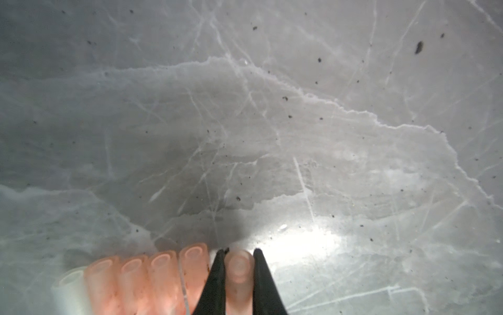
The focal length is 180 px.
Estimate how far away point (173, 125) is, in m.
0.10
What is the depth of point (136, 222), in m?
0.10
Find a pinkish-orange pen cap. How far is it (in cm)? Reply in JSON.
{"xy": [168, 288], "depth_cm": 9.6}
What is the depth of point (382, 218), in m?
0.12
